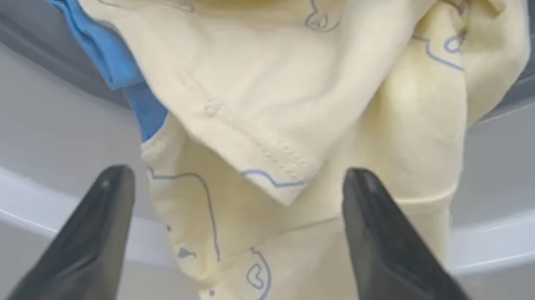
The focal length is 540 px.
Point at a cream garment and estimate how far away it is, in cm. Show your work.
Location: (329, 43)
Endpoints: (159, 213), (528, 34)
Size in the image = √((528 − 159)² + (213 − 34)²) = 410 px
Actual size ≈ 14.4 cm
Distance from the camera = focal length × actual size ÷ size in the image = 540 × 14.4 ÷ 410 = 19.0 cm
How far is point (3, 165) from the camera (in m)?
0.233
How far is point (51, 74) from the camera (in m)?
0.210
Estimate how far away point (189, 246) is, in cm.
20.6
